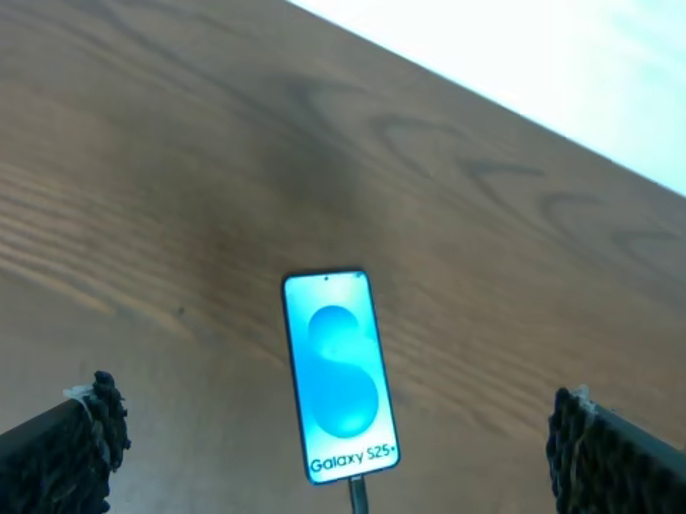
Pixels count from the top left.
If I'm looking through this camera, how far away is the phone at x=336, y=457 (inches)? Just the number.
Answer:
13.5
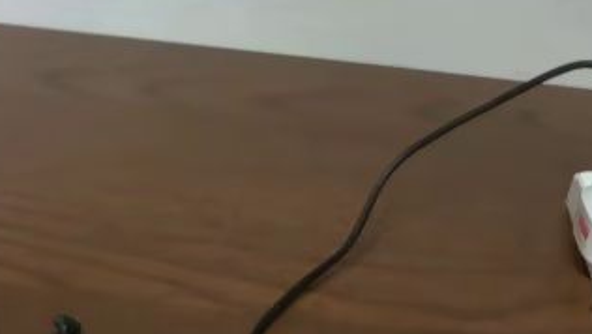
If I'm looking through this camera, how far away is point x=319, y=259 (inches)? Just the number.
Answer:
14.4
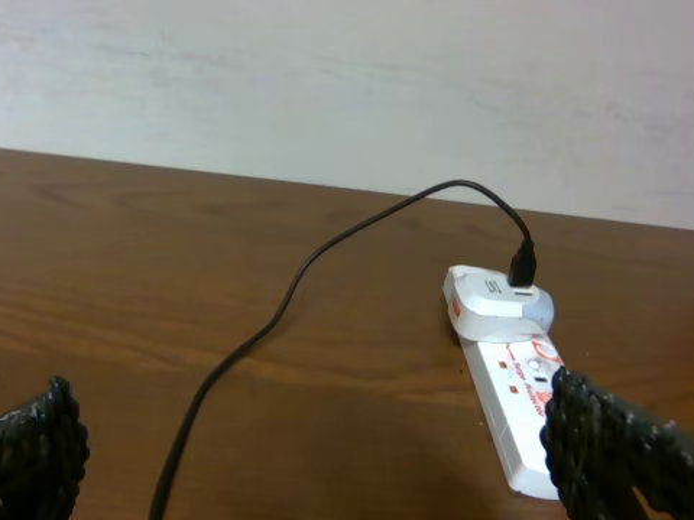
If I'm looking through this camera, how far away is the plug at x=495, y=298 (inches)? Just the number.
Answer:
13.3
